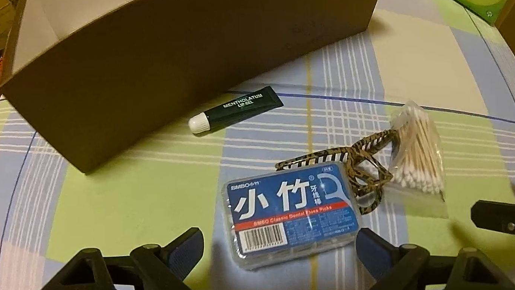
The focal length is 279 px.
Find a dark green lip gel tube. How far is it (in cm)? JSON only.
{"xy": [234, 109], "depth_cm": 22.5}
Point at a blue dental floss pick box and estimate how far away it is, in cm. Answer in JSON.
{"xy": [290, 210], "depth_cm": 16.7}
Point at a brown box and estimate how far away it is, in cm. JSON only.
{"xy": [195, 49], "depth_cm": 17.9}
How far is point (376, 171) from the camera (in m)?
0.22
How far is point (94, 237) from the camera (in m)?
0.17
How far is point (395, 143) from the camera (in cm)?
22.1
